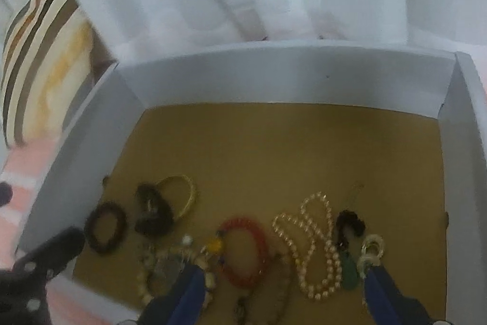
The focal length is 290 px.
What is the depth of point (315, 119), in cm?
35.8
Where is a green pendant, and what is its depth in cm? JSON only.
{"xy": [348, 264], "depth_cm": 26.1}
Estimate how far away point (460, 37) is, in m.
0.279
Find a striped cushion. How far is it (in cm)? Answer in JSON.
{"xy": [54, 78], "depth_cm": 40.2}
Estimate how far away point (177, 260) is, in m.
0.282
